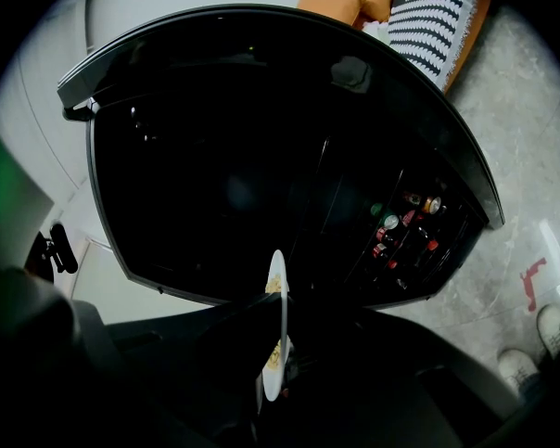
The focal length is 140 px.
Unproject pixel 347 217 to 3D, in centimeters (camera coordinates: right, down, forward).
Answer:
(25.0, -2.4, 49.2)

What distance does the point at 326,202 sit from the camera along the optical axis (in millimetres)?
465

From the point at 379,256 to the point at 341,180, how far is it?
290 mm

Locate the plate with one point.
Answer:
(275,270)

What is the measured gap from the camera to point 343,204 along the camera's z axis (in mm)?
470

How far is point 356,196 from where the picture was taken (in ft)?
1.500

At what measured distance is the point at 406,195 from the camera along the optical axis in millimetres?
340

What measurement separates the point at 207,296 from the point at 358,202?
20.78 inches

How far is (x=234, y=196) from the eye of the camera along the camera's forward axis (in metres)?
0.435

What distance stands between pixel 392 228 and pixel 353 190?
0.605ft

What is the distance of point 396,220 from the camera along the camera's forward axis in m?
0.374

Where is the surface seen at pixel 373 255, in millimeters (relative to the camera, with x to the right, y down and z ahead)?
(334, 113, 443)

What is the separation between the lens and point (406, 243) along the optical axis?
359 mm

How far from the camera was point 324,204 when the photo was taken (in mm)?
468
